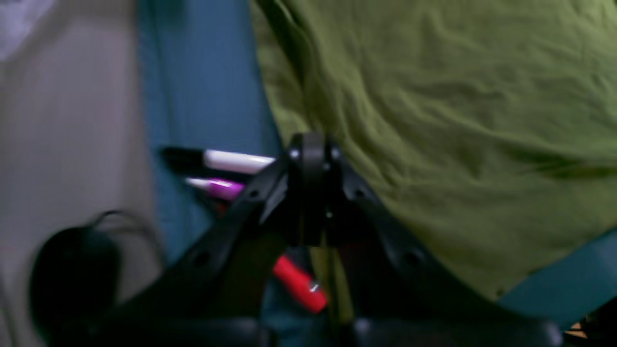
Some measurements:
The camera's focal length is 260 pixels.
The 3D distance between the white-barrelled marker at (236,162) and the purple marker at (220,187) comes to 0.026 m.
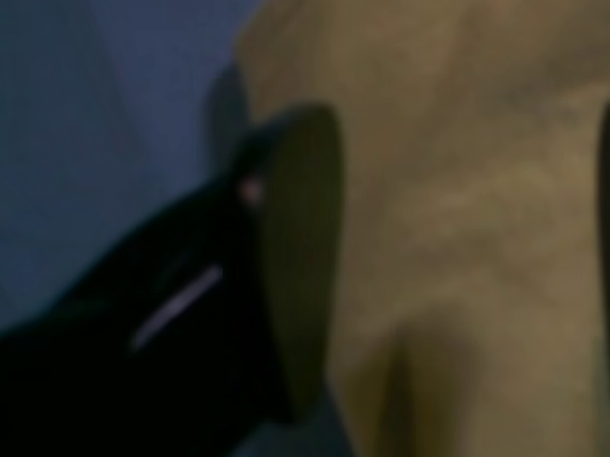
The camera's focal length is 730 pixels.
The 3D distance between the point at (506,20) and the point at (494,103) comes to 0.020 m.
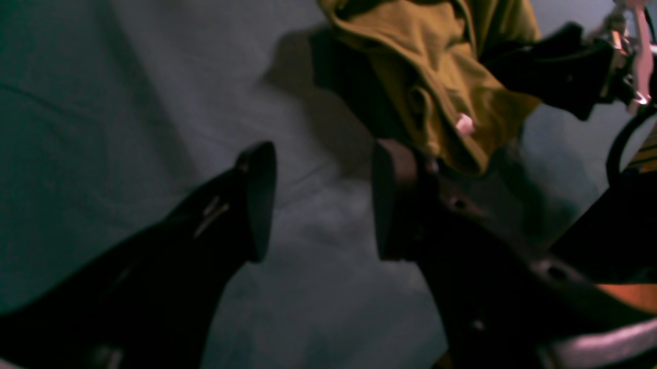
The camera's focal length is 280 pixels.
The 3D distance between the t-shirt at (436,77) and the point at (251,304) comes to 0.204 m.
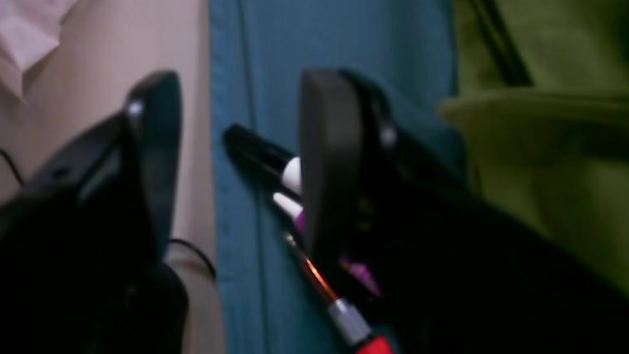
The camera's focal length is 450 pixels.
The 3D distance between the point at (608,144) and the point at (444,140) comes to 0.058 m.
